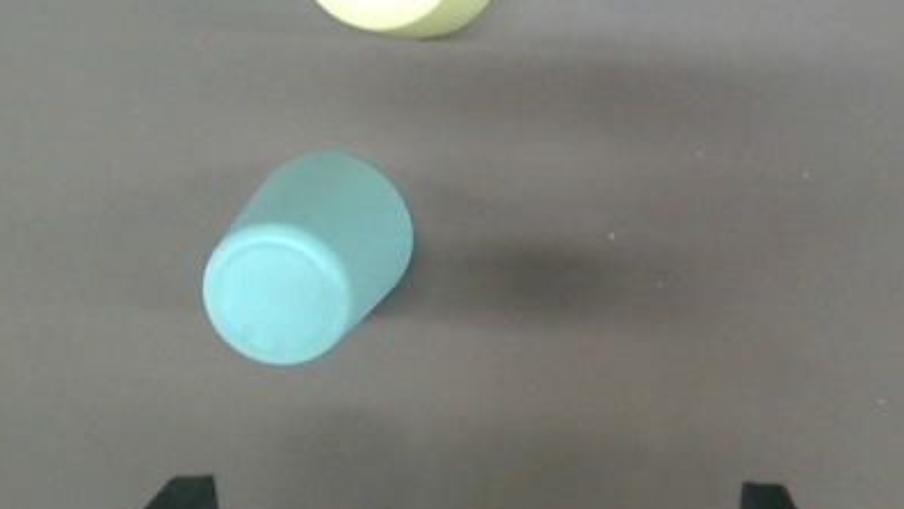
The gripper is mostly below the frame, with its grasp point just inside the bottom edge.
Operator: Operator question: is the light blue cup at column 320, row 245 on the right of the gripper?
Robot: no
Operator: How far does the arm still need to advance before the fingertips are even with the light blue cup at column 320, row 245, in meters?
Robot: about 0.163m
